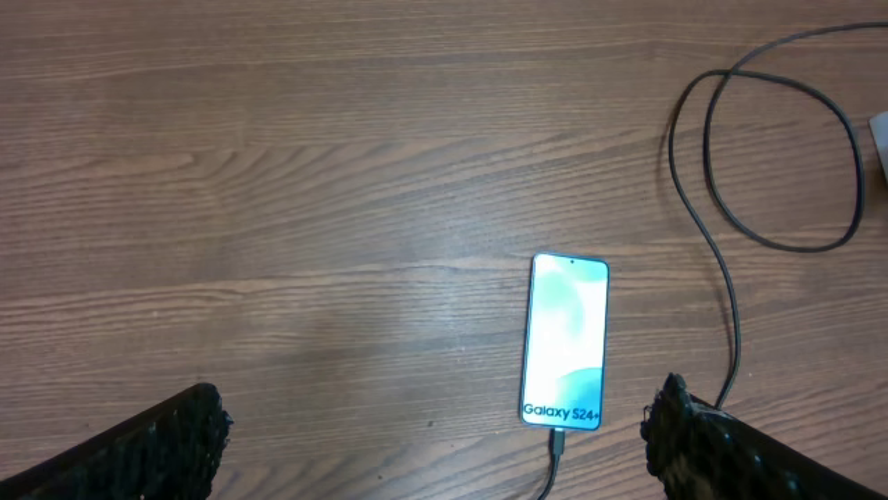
[request] In the left-right direction, how far is the phone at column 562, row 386 from the fingers?
[reply] 108 millimeters right
[request] The phone: still ahead of the fingertips after they advance 600 millimeters in the direction they face? (yes/no)
[reply] no
